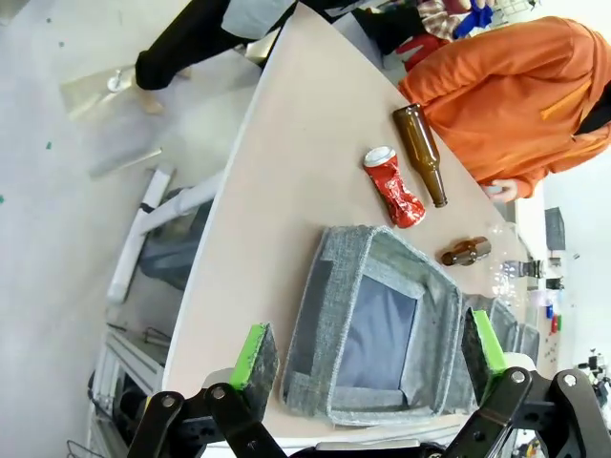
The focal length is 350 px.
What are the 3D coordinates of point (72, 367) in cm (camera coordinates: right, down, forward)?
(-78.1, 44.7, 91.2)

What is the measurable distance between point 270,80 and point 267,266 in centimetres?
23.3

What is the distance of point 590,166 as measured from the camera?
2377mm

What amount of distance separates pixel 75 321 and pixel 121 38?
1.115m

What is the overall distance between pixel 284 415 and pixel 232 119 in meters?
1.342

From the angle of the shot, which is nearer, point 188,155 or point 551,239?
point 188,155

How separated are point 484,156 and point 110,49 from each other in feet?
4.567

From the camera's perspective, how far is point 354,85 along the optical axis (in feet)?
1.724

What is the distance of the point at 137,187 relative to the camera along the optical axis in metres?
1.161

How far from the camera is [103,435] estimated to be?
2.560 feet

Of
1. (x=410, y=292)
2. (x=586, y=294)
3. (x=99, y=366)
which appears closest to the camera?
(x=410, y=292)

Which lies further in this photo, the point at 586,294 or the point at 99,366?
the point at 586,294

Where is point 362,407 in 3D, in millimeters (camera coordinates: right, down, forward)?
(80, 245, 442)

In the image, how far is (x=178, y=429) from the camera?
86mm

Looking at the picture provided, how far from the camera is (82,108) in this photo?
3.390 feet

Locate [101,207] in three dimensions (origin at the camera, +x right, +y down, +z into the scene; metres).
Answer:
(-0.715, -0.094, 1.068)

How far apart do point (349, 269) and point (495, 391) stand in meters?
0.287

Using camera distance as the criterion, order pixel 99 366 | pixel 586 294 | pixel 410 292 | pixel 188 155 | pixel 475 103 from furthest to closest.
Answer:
pixel 586 294 > pixel 188 155 > pixel 99 366 > pixel 475 103 > pixel 410 292

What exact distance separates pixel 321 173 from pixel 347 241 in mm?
111

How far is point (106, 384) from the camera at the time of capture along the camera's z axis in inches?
35.78

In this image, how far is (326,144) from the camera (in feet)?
1.522

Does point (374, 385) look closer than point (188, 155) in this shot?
Yes

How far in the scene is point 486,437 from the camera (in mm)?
66
